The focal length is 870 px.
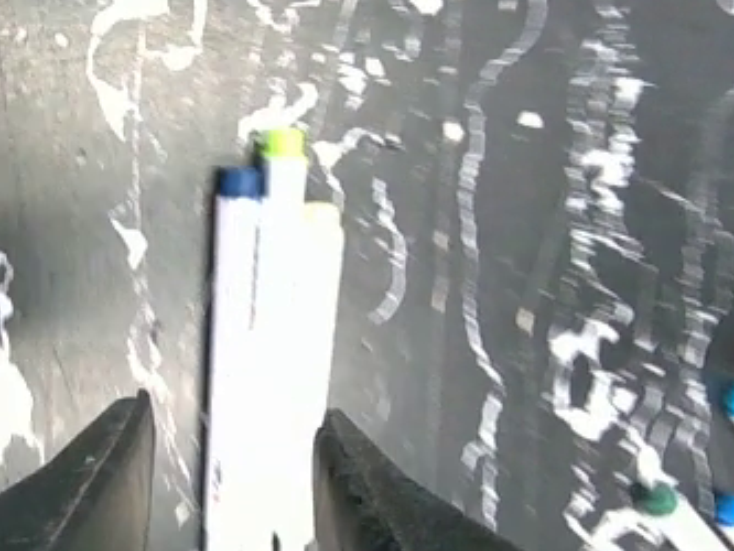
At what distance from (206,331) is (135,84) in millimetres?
66

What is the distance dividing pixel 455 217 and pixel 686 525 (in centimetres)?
15.1

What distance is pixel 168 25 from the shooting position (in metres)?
0.206

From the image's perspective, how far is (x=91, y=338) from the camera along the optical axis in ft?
0.692

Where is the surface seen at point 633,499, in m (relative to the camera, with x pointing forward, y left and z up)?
(0.317, -0.093, -0.079)

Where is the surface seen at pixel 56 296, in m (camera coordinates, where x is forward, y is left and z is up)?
(0.204, 0.076, -0.005)

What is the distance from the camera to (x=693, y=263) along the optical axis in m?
0.307

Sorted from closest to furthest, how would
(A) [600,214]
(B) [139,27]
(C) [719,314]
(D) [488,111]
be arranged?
(B) [139,27]
(D) [488,111]
(A) [600,214]
(C) [719,314]

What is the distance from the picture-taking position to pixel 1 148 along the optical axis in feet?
0.631

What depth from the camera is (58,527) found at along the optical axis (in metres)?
0.085

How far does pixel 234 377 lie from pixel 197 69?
0.079 meters

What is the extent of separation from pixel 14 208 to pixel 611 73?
0.180 m

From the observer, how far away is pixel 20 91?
0.192m

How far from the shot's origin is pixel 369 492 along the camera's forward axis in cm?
10.1

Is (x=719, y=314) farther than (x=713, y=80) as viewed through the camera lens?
Yes

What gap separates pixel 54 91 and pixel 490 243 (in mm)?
133

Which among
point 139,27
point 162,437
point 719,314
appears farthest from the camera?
point 719,314

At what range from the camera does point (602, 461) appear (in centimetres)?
30.6

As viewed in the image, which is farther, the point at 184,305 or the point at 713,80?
the point at 713,80

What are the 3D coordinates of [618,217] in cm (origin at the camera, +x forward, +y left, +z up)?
(28.7, -7.8, 1.8)

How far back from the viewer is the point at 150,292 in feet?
0.709

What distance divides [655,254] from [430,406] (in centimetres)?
9.3

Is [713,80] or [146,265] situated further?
[713,80]
